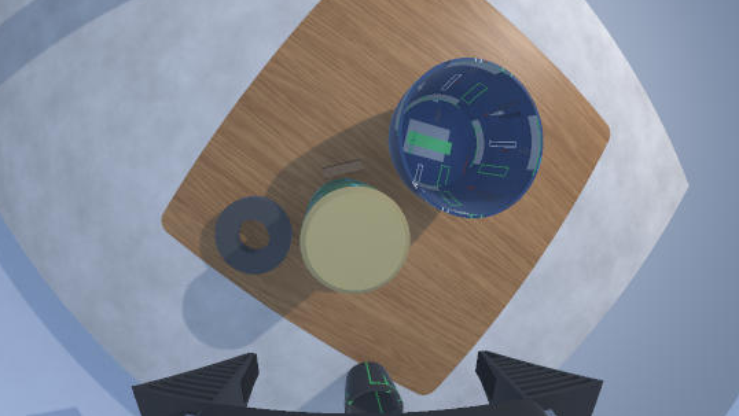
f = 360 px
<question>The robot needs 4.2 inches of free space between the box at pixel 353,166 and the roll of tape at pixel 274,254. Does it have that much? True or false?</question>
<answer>False.</answer>
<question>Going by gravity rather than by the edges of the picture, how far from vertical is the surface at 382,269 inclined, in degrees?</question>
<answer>89°.</answer>
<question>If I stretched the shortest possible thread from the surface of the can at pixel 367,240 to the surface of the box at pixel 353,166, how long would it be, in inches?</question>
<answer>0.2 inches.</answer>
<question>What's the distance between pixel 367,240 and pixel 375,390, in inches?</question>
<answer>6.6 inches.</answer>
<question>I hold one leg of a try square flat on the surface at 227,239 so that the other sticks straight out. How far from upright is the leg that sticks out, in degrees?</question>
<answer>1°.</answer>
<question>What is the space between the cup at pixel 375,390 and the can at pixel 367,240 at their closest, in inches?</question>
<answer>4.7 inches.</answer>
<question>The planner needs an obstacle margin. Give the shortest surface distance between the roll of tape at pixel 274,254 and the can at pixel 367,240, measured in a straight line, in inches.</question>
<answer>0.6 inches.</answer>
